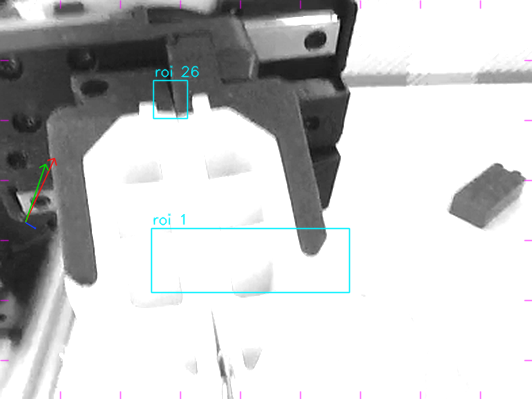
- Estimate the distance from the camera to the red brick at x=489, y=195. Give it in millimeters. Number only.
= 439
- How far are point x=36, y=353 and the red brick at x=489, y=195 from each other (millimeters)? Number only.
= 360
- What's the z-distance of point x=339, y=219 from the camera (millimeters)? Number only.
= 443
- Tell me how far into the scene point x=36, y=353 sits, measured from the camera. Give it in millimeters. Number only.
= 329
